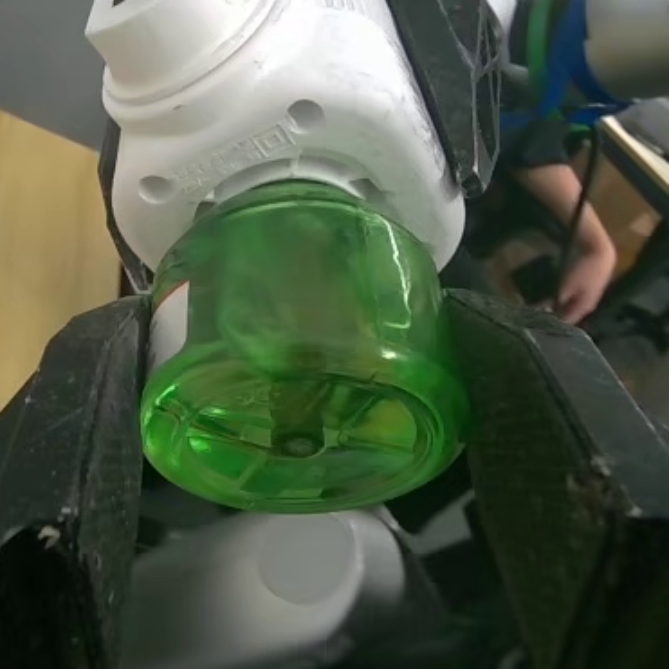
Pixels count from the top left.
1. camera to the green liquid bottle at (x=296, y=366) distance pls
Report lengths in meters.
The depth is 0.080 meters.
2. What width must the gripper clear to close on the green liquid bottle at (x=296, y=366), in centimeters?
3.6 centimeters, roughly.
